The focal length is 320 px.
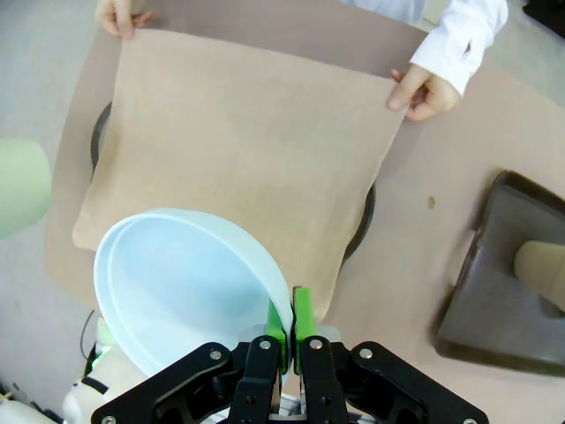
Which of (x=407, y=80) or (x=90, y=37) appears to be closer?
(x=407, y=80)

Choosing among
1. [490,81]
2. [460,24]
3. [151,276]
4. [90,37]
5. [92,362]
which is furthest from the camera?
[90,37]

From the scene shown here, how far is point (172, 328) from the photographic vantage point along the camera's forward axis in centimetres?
16.9

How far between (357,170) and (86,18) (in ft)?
6.082

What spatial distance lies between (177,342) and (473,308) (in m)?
0.432

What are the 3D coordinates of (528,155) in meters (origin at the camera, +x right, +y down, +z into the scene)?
(0.373, -0.096, 0.382)

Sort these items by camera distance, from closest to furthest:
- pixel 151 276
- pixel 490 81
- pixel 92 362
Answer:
pixel 151 276
pixel 490 81
pixel 92 362

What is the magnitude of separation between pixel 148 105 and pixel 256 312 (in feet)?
1.303

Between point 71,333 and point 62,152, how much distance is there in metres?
1.578

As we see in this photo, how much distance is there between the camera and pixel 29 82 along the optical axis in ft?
4.552

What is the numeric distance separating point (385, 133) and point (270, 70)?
17.4cm

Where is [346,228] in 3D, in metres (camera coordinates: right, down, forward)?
(0.081, 0.014, 0.409)

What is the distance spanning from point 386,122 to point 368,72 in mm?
81

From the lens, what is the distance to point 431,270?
42.1 cm

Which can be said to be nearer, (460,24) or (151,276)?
(151,276)

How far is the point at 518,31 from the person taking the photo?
102.5 centimetres

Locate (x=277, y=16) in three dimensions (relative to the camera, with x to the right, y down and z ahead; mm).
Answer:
(-9, -292, 402)

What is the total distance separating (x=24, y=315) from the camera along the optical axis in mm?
1569

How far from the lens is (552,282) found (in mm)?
290

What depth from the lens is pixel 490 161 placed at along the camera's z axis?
0.392 metres

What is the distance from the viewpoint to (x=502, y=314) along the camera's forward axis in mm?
410

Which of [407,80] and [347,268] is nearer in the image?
[407,80]

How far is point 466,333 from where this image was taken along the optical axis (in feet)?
1.379
